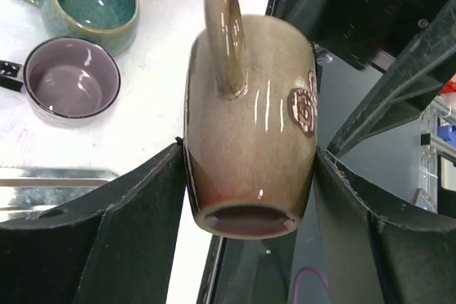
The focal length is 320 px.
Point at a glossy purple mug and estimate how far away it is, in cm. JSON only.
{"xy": [68, 78], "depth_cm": 40.0}
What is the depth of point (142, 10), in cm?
47.7
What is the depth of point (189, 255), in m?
0.449
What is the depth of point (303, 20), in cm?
16.8
